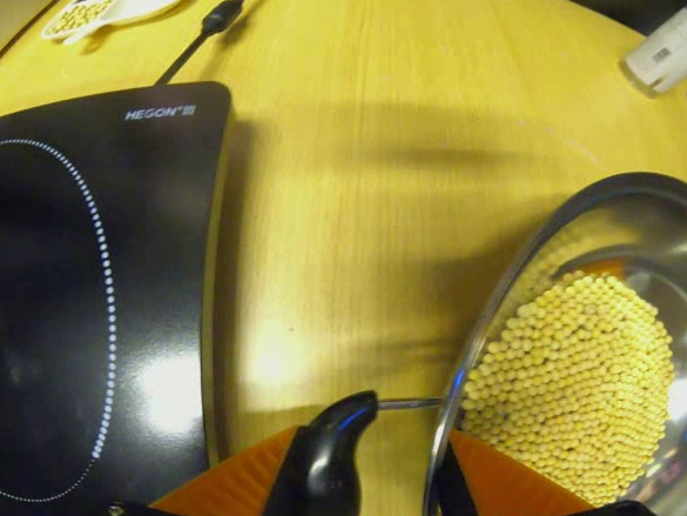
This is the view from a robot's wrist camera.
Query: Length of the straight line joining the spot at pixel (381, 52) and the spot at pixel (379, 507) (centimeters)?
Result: Roughly 31.0 centimeters in a straight line.
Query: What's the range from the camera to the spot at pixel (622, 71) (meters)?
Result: 0.247 meters.
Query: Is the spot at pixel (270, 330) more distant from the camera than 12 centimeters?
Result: Yes.
